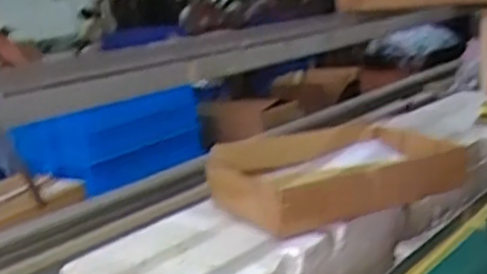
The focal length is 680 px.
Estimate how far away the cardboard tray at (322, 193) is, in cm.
115.1
